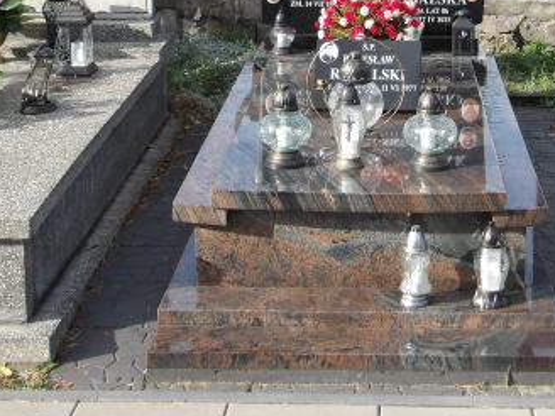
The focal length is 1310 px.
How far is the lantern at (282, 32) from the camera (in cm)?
540.3
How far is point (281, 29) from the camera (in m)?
5.349
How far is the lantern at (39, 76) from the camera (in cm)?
439.0
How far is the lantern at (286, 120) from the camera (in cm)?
365.1
